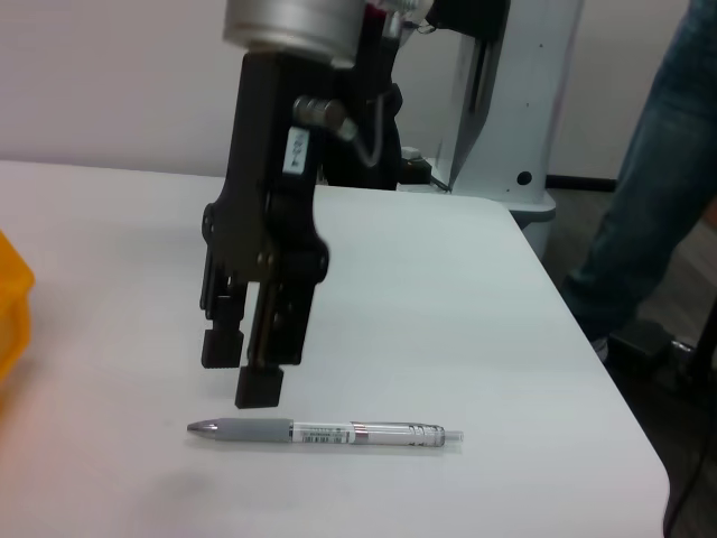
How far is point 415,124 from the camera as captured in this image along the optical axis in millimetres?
2534

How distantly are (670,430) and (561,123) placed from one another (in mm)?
1656

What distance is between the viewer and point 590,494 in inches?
14.24

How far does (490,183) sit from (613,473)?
1.736 meters

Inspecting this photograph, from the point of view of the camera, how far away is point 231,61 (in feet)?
2.214

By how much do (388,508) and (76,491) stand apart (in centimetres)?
15.1

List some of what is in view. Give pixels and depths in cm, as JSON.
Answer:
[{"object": "pen", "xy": [324, 433], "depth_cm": 37.9}]

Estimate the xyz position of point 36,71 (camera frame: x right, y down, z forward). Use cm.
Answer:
(-30.3, -19.3, 66.2)

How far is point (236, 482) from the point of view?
34.5 cm

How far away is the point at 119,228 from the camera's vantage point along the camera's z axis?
22.91 inches

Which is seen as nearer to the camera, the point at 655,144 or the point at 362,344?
the point at 362,344

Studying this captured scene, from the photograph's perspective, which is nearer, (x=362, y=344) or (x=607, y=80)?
(x=362, y=344)

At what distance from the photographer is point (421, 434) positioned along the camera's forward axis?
1.266 feet

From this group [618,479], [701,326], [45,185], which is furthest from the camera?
[701,326]

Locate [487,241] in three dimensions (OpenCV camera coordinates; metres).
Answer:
(0.125, -0.028, 0.629)

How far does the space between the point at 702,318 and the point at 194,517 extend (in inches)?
83.64

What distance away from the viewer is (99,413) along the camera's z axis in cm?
38.0

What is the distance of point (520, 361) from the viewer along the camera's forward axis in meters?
0.463
